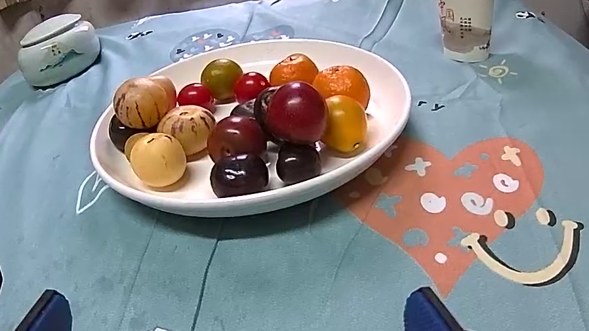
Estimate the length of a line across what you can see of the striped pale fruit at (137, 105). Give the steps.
True size ~ 4.3 cm
Edge pixels: (122, 123), (159, 81)
Size in the image = sqrt((159 - 122)**2 + (123 - 81)**2) = 56 px
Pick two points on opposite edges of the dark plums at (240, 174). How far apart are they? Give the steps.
True size ~ 3.5 cm
Edge pixels: (209, 178), (267, 171)
Size in the image = sqrt((267 - 209)**2 + (178 - 171)**2) = 58 px
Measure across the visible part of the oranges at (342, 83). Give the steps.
True size ~ 4.3 cm
Edge pixels: (316, 76), (370, 91)
Size in the image = sqrt((370 - 316)**2 + (91 - 76)**2) = 56 px
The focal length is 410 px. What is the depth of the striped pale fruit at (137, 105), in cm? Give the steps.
Distance from the camera = focal length * true size / size in the image = 410 * 4.3 / 56 = 31.5 cm
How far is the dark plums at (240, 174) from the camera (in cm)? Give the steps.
Distance from the camera = focal length * true size / size in the image = 410 * 3.5 / 58 = 24.7 cm
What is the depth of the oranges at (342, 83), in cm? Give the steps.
Distance from the camera = focal length * true size / size in the image = 410 * 4.3 / 56 = 31.5 cm
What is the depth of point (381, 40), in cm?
44.1
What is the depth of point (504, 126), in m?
0.266
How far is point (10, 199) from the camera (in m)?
0.331
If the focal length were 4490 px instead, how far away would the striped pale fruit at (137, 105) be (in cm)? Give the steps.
Distance from the camera = focal length * true size / size in the image = 4490 * 4.3 / 56 = 344.8 cm
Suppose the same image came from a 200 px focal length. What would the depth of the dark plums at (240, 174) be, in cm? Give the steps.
Distance from the camera = focal length * true size / size in the image = 200 * 3.5 / 58 = 12.1 cm
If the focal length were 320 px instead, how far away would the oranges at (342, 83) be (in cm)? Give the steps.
Distance from the camera = focal length * true size / size in the image = 320 * 4.3 / 56 = 24.6 cm
